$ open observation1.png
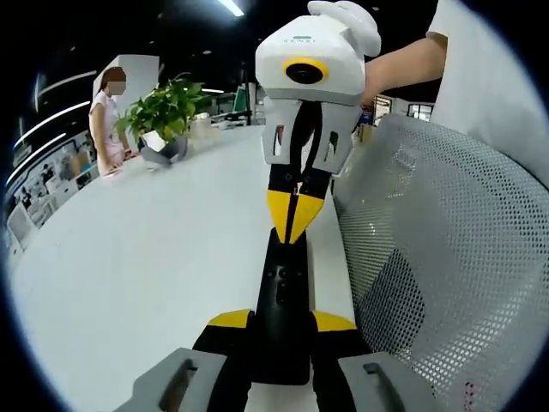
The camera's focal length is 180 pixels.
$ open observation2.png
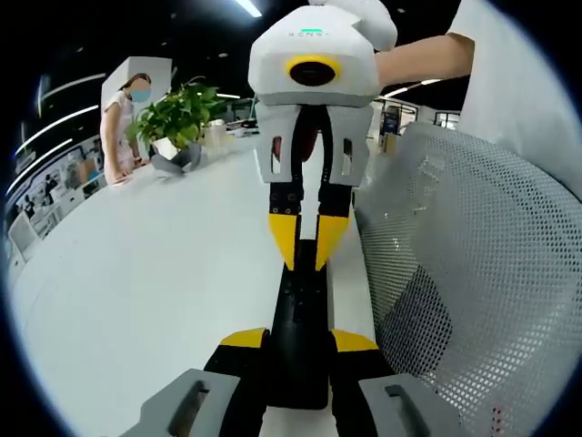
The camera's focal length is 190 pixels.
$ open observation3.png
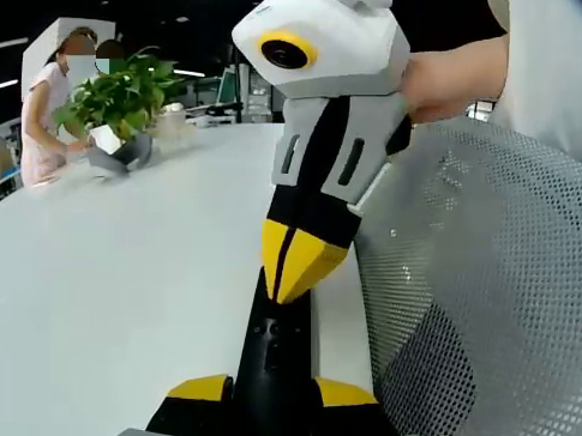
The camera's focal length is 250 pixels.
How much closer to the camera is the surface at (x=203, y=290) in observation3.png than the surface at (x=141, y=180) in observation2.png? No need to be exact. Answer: 0.31 m
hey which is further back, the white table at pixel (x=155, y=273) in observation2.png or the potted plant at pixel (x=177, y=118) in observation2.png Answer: the potted plant
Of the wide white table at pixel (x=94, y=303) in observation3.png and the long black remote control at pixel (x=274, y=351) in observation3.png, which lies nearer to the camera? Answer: the long black remote control
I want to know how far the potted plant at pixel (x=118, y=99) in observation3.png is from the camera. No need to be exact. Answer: 0.46 m
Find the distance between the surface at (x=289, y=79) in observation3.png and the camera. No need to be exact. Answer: 0.13 m
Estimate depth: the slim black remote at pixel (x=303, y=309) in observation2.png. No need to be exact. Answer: 0.13 m
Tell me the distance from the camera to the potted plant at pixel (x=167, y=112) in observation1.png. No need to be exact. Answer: 0.42 m
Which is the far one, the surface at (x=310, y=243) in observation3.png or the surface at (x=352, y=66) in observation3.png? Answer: the surface at (x=310, y=243) in observation3.png
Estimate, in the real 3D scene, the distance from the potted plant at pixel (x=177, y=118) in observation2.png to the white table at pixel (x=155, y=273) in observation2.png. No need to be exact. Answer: 0.53 m
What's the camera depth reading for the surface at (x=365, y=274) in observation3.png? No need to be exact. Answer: 0.22 m
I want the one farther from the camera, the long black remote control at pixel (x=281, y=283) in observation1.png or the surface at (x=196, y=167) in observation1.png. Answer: the surface at (x=196, y=167) in observation1.png
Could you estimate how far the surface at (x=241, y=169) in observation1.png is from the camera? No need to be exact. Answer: 0.39 m
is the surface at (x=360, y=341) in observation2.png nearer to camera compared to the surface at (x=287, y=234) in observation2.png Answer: yep
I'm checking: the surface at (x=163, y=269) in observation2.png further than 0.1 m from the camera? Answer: yep
